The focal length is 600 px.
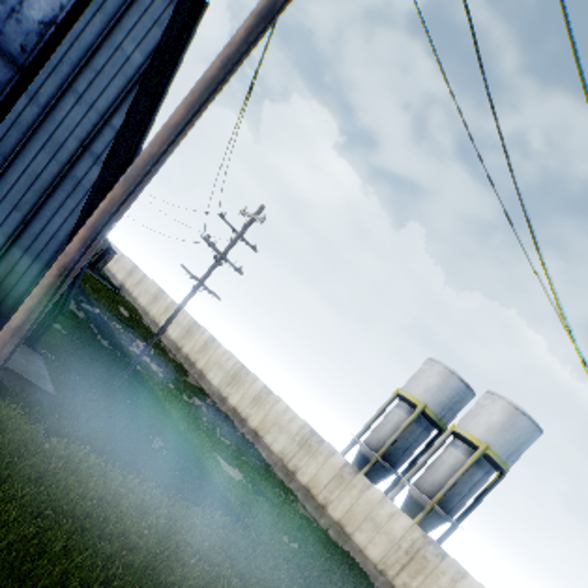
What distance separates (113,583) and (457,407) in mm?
34686

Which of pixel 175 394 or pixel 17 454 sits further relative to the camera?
pixel 175 394

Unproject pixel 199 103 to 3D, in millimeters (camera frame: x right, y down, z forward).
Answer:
(-867, -1608, 5671)

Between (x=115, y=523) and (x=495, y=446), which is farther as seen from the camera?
(x=495, y=446)

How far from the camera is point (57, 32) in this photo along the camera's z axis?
16669mm

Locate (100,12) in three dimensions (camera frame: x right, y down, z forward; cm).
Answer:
(-525, -724, 1724)

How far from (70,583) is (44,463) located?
4.38m

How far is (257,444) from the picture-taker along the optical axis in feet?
128

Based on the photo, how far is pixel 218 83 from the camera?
569cm

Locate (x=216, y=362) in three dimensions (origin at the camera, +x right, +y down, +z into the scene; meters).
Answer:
(-6.49, 5.88, 48.81)

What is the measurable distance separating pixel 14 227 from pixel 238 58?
13.9 m

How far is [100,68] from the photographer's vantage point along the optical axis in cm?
1754

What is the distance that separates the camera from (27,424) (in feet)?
42.9

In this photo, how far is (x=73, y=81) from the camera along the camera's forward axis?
56.7 feet

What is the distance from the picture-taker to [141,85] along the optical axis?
18.1 m

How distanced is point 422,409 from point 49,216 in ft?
97.4

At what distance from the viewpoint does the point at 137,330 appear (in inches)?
1888

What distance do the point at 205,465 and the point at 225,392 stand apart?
21996mm

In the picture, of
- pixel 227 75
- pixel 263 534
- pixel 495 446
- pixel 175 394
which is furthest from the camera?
pixel 495 446

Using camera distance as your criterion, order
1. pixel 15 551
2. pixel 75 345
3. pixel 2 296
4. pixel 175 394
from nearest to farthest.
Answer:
pixel 15 551
pixel 2 296
pixel 75 345
pixel 175 394

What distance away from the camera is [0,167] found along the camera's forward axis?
1682cm

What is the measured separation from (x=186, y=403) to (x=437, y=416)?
17.8m

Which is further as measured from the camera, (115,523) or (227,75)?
(115,523)
